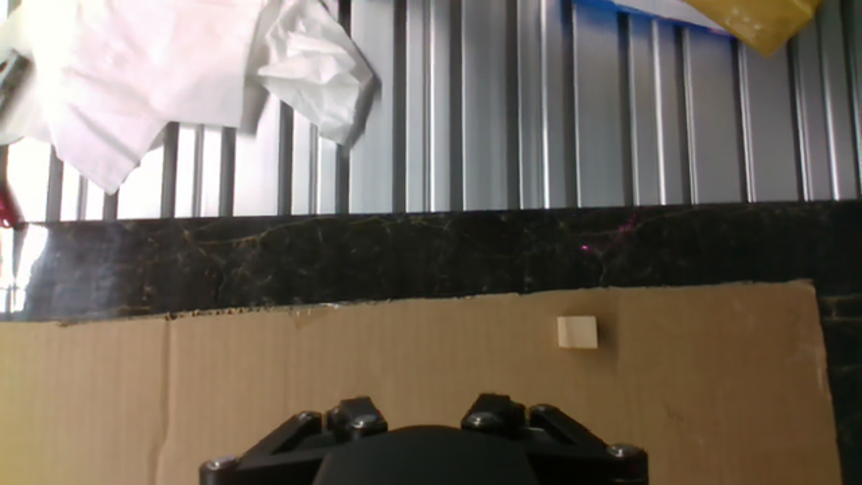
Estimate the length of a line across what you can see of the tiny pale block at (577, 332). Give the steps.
Real size ≈ 2.4 cm
Edges: (558, 332), (597, 332)
Apparent size = 597 - 558 = 39 px
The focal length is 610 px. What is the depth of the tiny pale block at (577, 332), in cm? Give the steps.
Distance from the camera = focal length · real size / apparent size = 610 · 2.4 / 39 = 37.5 cm
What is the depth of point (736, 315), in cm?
40.4
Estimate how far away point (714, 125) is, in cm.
42.8
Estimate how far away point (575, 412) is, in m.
0.39
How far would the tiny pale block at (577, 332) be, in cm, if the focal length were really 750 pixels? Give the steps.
Distance from the camera = focal length · real size / apparent size = 750 · 2.4 / 39 = 46.2 cm
